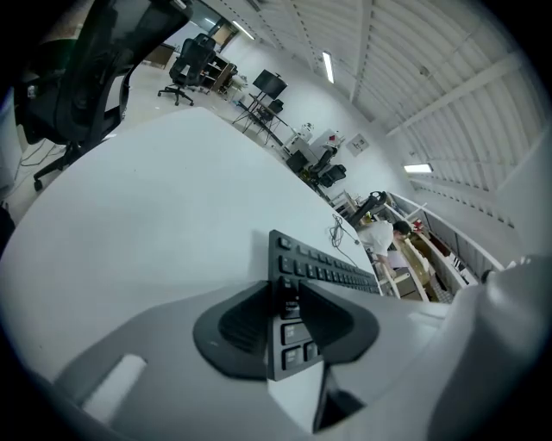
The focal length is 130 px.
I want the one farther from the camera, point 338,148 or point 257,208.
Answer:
Point 338,148.
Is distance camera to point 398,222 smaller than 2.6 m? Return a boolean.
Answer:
True
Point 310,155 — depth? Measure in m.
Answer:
~3.31 m.
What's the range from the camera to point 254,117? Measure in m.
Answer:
~3.61 m.
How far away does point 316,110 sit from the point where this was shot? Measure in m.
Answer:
~3.13 m.
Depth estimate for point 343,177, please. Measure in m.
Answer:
~3.25 m.
